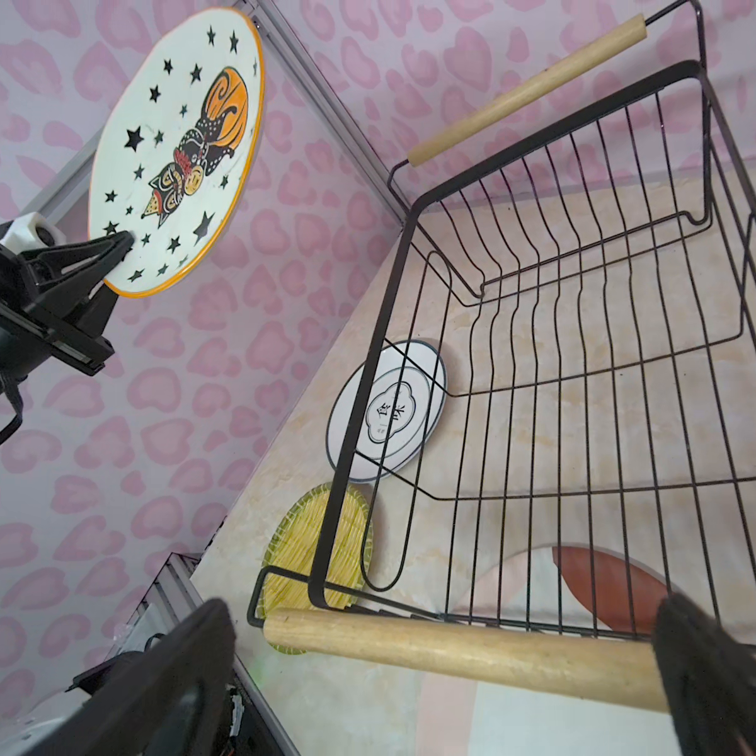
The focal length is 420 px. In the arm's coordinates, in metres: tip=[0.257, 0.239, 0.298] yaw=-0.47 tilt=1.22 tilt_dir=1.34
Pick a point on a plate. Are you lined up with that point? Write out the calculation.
Plate: at (181, 127)
Going straight down, the gripper lands at: (571, 670)
Error right in the image: about -0.197 m
Error up in the image: about 0.351 m
Image right, in the arm's axes = (cos(yaw), sin(yaw)) = (cos(-0.47), sin(-0.47)) = (0.892, -0.453)
Image up, in the arm's axes = (-sin(yaw), cos(yaw)) = (0.453, 0.892)
Move = error right * image right + error up * image up = -0.197 * (0.892, -0.453) + 0.351 * (0.453, 0.892) = (-0.017, 0.402) m
New position = tip + move = (0.257, 0.239) + (-0.017, 0.402) = (0.240, 0.641) m
Length of the move = sqrt((-0.017)^2 + 0.402^2) = 0.402 m
Lined up (within 0.02 m)? 0.402 >= 0.02, so no
